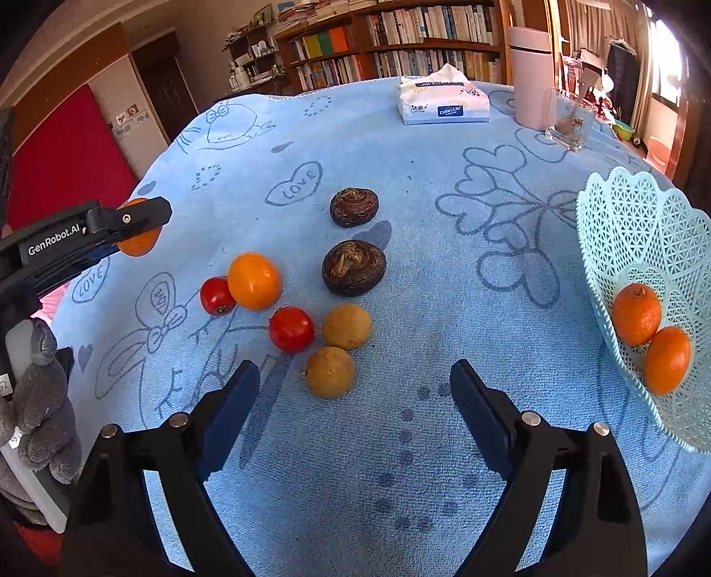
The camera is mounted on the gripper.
If the tomato at pixel [289, 325] were slid to the blue cloth at pixel [371, 481], which way would it move in the image, down or up?
Down.
width of the tomato at pixel [289, 325] less than 10 millimetres?
No.
